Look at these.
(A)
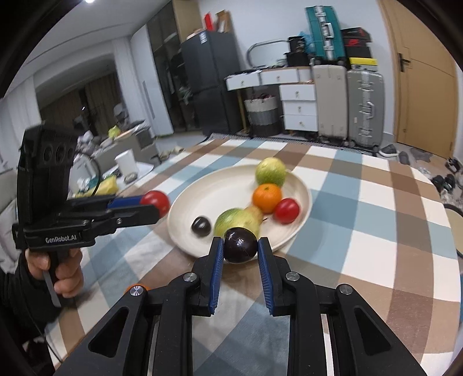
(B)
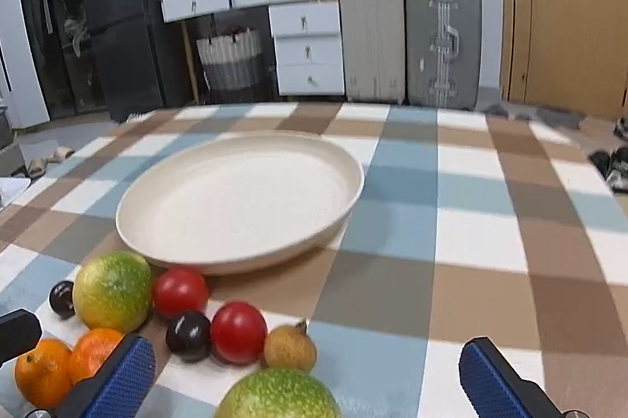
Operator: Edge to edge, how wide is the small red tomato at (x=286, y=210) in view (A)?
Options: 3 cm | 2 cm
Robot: 3 cm
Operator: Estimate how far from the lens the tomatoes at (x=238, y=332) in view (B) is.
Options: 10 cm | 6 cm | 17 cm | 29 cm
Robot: 17 cm
